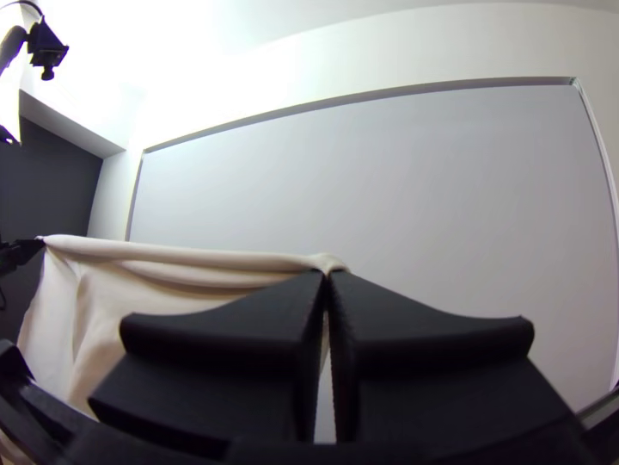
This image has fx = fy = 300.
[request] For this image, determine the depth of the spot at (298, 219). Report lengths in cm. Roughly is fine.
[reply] 87 centimetres
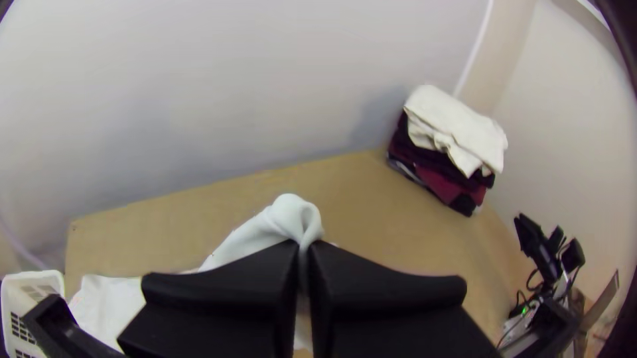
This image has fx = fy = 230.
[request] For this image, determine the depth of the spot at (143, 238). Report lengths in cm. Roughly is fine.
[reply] 38 centimetres
